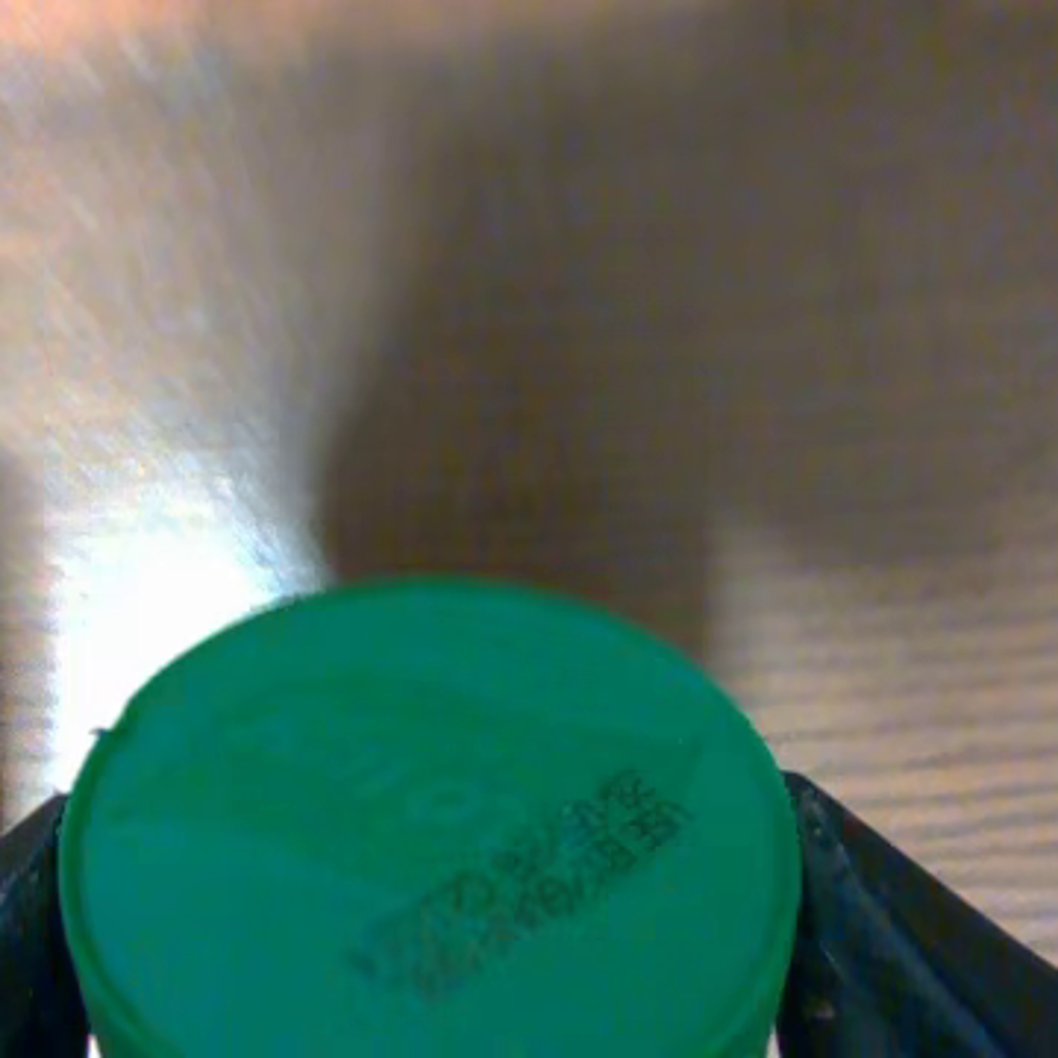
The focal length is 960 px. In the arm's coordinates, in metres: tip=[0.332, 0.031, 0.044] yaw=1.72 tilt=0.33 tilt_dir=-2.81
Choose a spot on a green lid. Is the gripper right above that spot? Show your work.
Green lid: at (430, 847)
Going straight down, the gripper lands at: (409, 874)
Offset right in the image ≈ 0.003 m
Offset up in the image ≈ 0.011 m
Image right, in the arm's axes = (cos(yaw), sin(yaw)) = (cos(1.72), sin(1.72)) = (-0.149, 0.989)
Image up, in the arm's axes = (-sin(yaw), cos(yaw)) = (-0.989, -0.149)
Move = offset right · image right + offset up · image up = 0.003 · (-0.149, 0.989) + 0.011 · (-0.989, -0.149) = (-0.011, 0.001) m
Target = tip + move = (0.332, 0.031) + (-0.011, 0.001) = (0.321, 0.032) m
Distance to move = √((-0.011)² + 0.001²) = 0.011 m
Lined up (within 0.02 m)? 0.011 < 0.02, so yes
